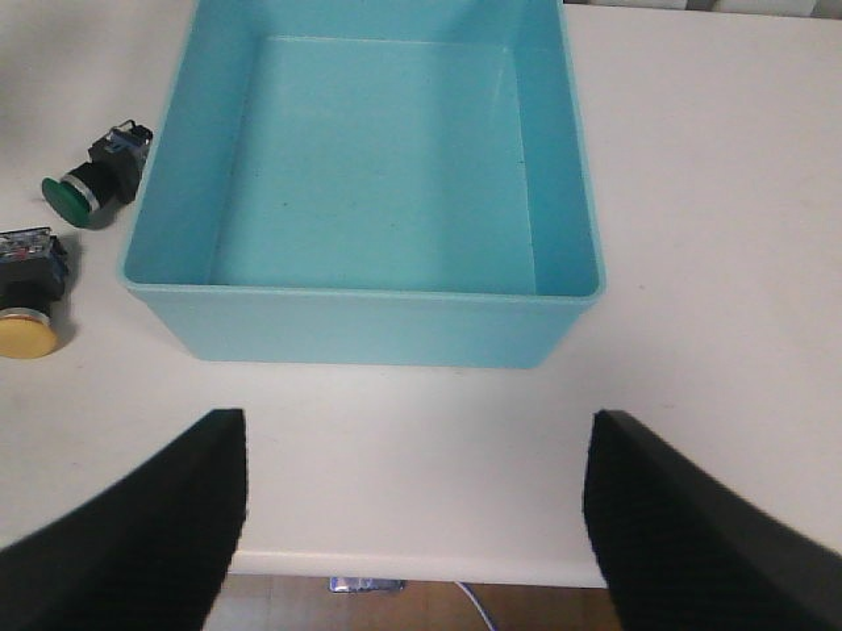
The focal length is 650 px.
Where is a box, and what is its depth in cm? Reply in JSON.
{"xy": [366, 191], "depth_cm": 46.5}
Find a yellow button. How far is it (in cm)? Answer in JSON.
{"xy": [28, 338], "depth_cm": 38.1}
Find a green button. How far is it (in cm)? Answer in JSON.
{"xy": [66, 200], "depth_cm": 41.9}
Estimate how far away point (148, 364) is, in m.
0.399
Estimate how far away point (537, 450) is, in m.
0.382
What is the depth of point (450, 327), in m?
0.345
